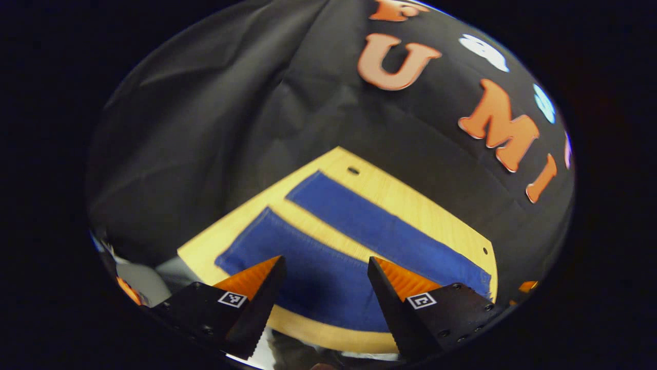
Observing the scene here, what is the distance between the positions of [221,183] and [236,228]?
54.7 centimetres

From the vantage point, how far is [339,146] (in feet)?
2.621

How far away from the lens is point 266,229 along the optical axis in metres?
0.342

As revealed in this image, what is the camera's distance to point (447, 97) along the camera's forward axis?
420 mm

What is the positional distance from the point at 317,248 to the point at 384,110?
0.647 metres

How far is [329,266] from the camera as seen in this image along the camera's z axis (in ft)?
1.047

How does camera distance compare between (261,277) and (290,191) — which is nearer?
(261,277)

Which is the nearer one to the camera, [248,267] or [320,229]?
[248,267]

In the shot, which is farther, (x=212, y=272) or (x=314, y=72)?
(x=314, y=72)

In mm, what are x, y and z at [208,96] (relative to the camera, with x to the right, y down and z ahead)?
(-402, -350, 353)

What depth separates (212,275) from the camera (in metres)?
0.208

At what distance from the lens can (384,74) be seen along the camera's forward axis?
1.590ft

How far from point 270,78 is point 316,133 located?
1.294 feet

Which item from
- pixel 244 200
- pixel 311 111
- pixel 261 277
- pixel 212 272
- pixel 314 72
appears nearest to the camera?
pixel 261 277

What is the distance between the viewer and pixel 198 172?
51.3 cm

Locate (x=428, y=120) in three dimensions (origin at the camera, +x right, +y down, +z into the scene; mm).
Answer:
(408, -313, 524)

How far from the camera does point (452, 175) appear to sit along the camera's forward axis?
1.974 ft

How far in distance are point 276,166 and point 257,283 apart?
83.1cm

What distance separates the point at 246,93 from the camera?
0.487 m

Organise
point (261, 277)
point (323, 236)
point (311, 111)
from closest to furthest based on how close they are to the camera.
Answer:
1. point (261, 277)
2. point (323, 236)
3. point (311, 111)

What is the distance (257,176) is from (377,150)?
2.157 ft

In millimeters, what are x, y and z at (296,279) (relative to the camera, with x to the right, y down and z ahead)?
(-63, 203, 273)

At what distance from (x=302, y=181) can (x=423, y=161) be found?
0.538 m
